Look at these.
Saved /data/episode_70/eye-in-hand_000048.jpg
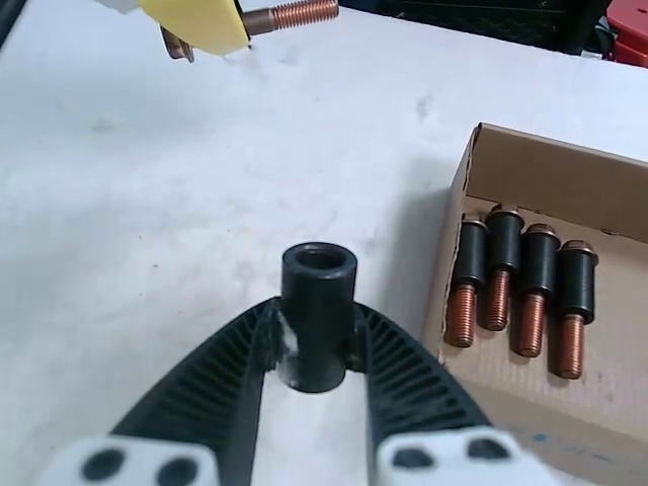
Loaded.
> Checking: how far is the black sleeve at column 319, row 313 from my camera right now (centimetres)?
about 12.1 centimetres
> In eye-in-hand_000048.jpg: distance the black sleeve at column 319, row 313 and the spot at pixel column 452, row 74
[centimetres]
about 30.0 centimetres
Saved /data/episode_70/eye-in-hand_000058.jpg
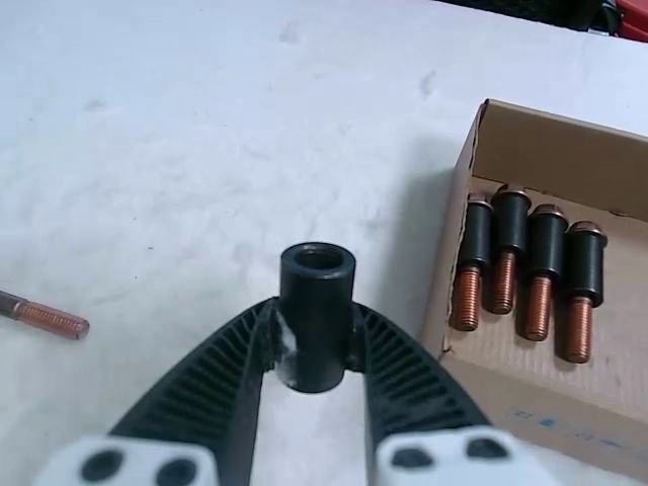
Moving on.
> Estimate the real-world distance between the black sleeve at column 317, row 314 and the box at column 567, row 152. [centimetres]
about 18.6 centimetres
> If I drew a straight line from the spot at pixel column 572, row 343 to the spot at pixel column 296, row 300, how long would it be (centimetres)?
about 14.7 centimetres
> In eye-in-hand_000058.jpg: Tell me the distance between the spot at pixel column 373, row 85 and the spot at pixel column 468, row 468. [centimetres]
about 28.5 centimetres
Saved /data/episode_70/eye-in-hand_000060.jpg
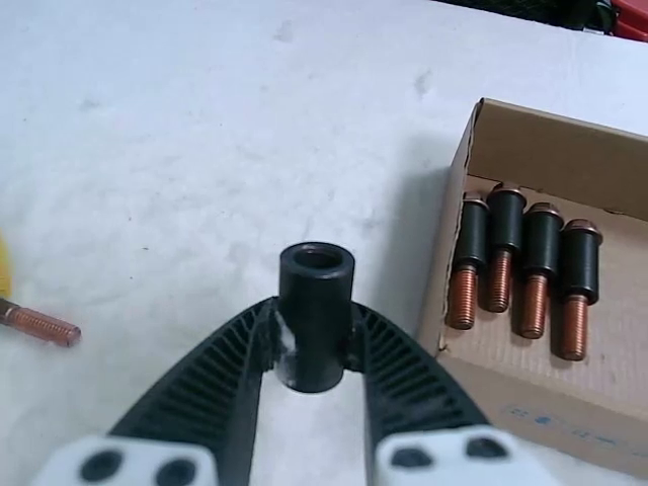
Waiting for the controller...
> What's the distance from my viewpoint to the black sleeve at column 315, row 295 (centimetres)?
about 11.6 centimetres
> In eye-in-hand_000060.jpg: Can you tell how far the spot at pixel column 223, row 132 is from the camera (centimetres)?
about 28.0 centimetres
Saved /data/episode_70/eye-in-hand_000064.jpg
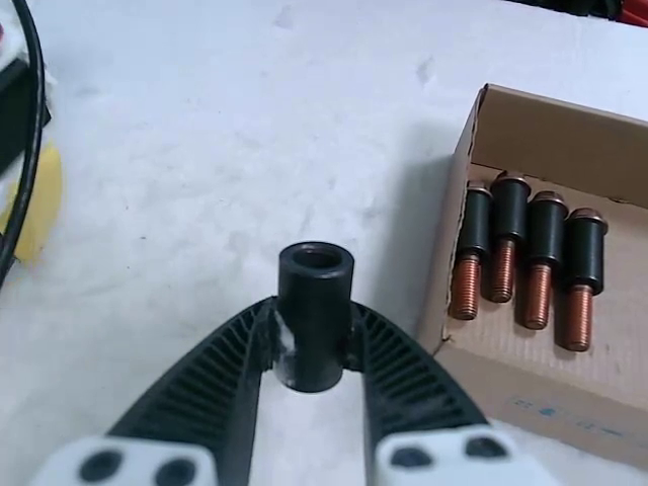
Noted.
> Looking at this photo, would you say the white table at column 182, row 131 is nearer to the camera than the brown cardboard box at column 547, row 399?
no
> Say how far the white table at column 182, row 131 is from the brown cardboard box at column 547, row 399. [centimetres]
about 22.9 centimetres
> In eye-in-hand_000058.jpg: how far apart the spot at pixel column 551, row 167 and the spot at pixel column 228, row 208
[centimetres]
about 17.6 centimetres
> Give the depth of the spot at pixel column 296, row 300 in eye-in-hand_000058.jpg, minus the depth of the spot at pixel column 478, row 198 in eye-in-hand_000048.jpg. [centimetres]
-15.6 centimetres
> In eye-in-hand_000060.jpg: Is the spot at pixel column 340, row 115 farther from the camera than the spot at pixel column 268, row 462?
yes
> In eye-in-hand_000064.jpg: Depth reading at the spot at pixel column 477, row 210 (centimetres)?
about 22.3 centimetres
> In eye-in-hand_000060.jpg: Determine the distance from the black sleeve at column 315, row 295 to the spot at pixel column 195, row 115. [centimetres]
about 21.1 centimetres
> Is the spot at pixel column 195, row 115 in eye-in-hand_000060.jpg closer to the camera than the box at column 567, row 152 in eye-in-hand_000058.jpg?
no
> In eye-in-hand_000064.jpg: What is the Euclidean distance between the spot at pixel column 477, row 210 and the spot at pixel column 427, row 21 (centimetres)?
about 20.1 centimetres
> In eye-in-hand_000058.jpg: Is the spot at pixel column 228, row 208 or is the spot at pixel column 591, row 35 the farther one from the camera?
the spot at pixel column 591, row 35
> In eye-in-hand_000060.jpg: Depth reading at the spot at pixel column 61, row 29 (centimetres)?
about 33.2 centimetres
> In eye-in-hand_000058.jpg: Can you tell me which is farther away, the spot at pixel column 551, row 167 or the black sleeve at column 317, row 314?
the spot at pixel column 551, row 167
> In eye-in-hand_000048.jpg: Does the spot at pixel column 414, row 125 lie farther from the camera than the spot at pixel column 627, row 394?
yes
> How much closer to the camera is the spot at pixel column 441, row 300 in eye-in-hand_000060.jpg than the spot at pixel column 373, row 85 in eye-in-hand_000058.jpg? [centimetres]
14.7 centimetres
